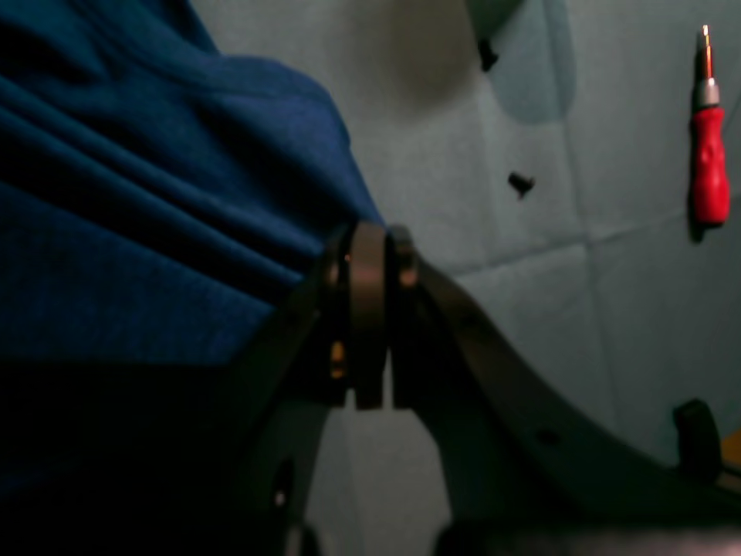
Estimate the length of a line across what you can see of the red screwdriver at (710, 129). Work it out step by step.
True size ≈ 13.1 cm
Edges: (710, 46), (710, 224)
Size in the image = 224 − 46 = 178 px
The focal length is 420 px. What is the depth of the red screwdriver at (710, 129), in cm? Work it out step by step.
Distance from the camera = focal length × true size / size in the image = 420 × 13.1 / 178 = 30.9 cm
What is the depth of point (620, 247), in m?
0.280
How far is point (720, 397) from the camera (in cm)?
31.6
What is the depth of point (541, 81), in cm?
25.7
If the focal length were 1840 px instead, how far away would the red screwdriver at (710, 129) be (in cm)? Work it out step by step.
Distance from the camera = focal length × true size / size in the image = 1840 × 13.1 / 178 = 135.4 cm
